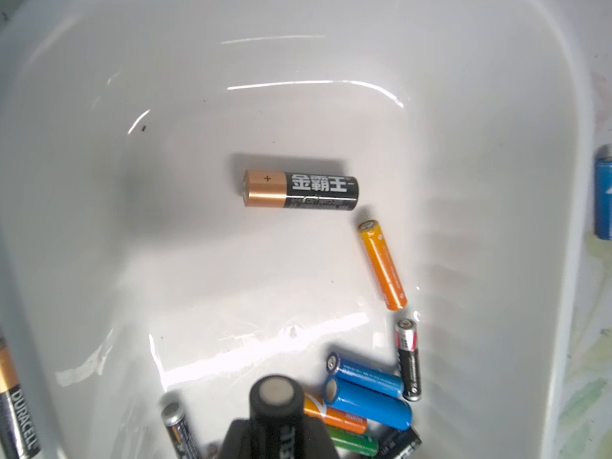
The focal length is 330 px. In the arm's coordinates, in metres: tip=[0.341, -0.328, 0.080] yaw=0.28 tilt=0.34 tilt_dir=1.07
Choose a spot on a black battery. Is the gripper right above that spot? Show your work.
Black battery: at (274, 434)
Going straight down, the gripper lands at: (276, 421)
Error right in the image ≈ -0.004 m
Error up in the image ≈ 0.009 m, ignoring height (the point only appears below the landing spot because of the viewpoint)
Image right, in the arm's axes = (cos(yaw), sin(yaw)) = (cos(0.28), sin(0.28)) = (0.961, 0.276)
Image up, in the arm's axes = (-sin(yaw), cos(yaw)) = (-0.276, 0.961)
Move = error right × image right + error up × image up = -0.004 × (0.961, 0.276) + 0.009 × (-0.276, 0.961) = (-0.006, 0.008) m
Target = tip + move = (0.341, -0.328) + (-0.006, 0.008) = (0.335, -0.320) m
Distance to move = √((-0.006)² + 0.008²) = 0.010 m
Lined up (within 0.02 m)? 0.010 < 0.02, so yes
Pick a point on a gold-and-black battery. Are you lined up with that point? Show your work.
Gold-and-black battery: at (300, 189)
Going straight down, the gripper lands at: (276, 421)
Error right in the image ≈ 0.022 m
Error up in the image ≈ 0.055 m
Image right, in the arm's axes = (cos(yaw), sin(yaw)) = (cos(0.28), sin(0.28)) = (0.961, 0.276)
Image up, in the arm's axes = (-sin(yaw), cos(yaw)) = (-0.276, 0.961)
Move = error right × image right + error up × image up = 0.022 × (0.961, 0.276) + 0.055 × (-0.276, 0.961) = (0.006, 0.059) m
Target = tip + move = (0.341, -0.328) + (0.006, 0.059) = (0.347, -0.269) m
Distance to move = √(0.006² + 0.059²) = 0.059 m
Lined up (within 0.02 m)? 0.059 ≥ 0.02, so no
